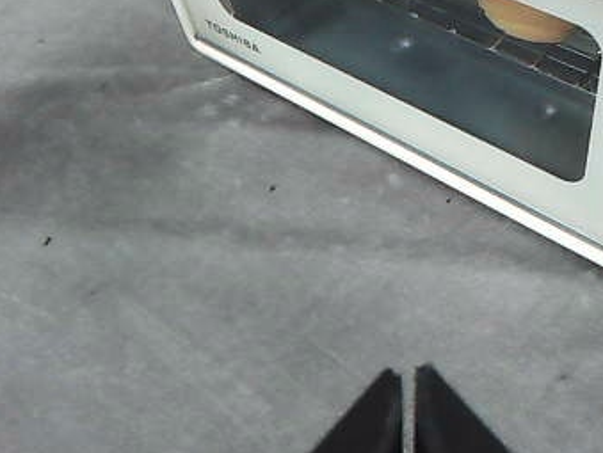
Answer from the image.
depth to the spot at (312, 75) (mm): 437
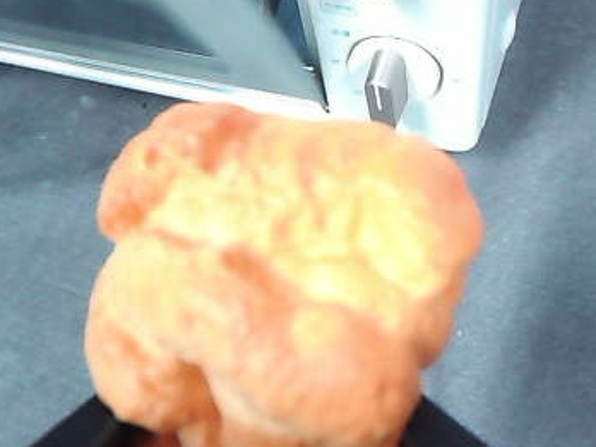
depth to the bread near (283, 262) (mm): 96
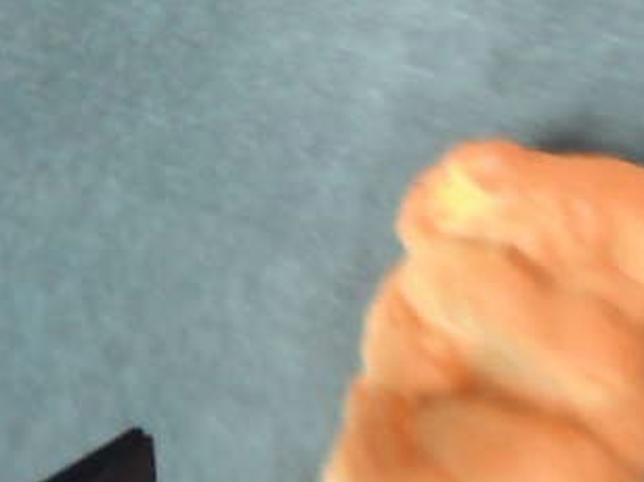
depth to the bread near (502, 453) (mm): 150
